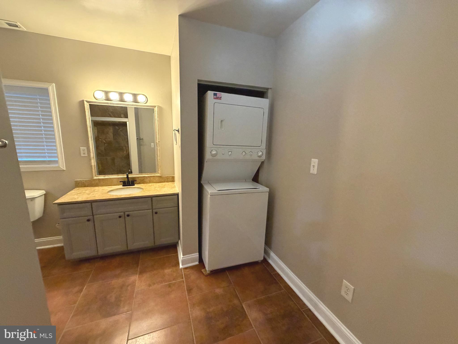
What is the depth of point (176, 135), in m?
1.91
